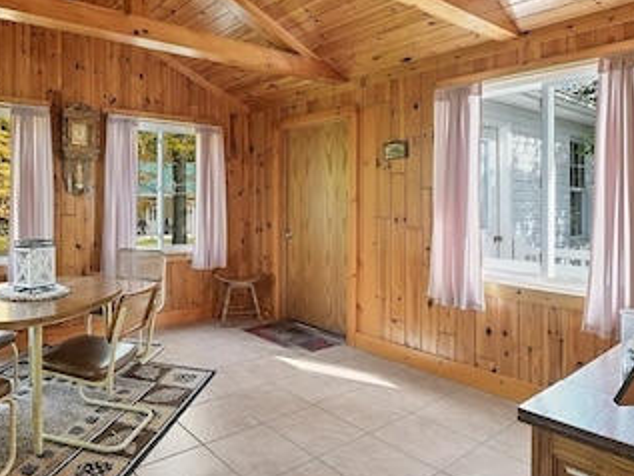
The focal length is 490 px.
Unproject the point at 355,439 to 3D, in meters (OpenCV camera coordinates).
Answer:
(0.16, 1.09, 2.89)

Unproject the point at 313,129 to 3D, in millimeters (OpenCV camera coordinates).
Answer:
(-99, -1155, 5116)

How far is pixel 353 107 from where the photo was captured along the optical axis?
4.52 m

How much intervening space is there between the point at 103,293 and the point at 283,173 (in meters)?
3.01

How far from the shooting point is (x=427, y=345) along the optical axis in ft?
13.6

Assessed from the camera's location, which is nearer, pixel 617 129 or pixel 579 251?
pixel 617 129

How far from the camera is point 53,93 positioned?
3.94 meters

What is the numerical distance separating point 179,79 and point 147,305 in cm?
314

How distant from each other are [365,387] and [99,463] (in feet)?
6.31

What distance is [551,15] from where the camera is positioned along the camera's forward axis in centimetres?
323

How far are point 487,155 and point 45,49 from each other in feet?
13.0

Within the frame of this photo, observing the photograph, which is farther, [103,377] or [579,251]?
[579,251]

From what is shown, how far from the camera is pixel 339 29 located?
12.6ft

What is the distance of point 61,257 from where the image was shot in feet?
13.5

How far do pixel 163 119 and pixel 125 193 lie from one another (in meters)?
0.93

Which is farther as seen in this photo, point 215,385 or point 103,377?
point 215,385

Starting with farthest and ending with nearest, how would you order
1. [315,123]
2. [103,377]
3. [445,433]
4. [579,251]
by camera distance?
[315,123], [579,251], [445,433], [103,377]

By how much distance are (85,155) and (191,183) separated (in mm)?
1319

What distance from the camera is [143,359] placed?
274cm

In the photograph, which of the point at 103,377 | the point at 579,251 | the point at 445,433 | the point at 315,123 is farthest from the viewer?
the point at 315,123

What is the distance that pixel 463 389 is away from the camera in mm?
3813

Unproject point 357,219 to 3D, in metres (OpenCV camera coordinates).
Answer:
(0.29, -0.19, 4.60)

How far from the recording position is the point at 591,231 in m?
3.26
